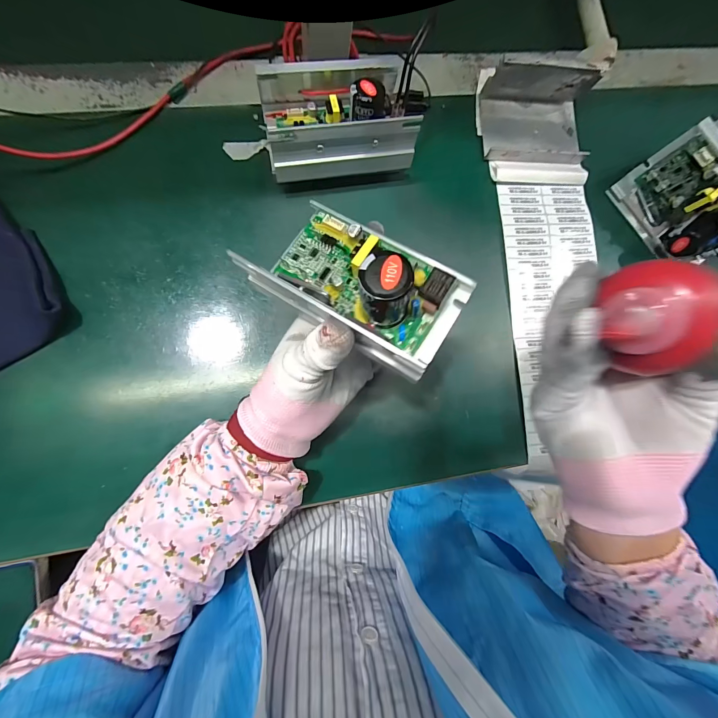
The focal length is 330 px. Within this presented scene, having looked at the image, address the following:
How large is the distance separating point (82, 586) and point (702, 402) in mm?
395

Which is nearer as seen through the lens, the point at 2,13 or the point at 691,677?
the point at 691,677

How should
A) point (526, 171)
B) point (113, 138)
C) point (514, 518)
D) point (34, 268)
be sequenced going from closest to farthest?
point (34, 268), point (113, 138), point (526, 171), point (514, 518)

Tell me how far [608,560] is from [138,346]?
1.319 feet

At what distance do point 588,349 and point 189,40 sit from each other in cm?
67.3

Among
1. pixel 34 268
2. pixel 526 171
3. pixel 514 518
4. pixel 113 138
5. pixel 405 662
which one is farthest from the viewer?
pixel 514 518

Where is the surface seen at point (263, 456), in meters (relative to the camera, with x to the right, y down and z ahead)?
(-0.071, 0.072, 0.242)

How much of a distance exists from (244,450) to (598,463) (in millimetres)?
228

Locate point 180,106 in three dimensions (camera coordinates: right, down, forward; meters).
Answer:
(-0.177, -0.249, 0.326)

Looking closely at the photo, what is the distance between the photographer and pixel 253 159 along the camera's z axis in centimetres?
33.1

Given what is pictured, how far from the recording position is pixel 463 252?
35.1 cm

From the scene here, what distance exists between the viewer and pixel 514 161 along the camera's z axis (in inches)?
14.21

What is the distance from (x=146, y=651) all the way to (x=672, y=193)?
0.627 metres

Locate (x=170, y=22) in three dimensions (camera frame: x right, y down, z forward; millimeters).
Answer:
(-267, -475, 467)

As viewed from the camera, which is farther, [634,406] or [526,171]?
[526,171]

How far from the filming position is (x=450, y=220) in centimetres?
35.6

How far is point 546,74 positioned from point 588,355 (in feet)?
1.132

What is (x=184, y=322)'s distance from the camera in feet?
1.004

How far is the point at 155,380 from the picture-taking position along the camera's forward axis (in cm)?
29.6

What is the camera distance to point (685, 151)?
0.337 meters

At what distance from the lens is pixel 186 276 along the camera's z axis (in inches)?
12.21

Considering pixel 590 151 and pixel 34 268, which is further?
pixel 590 151

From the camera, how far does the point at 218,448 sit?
0.774ft
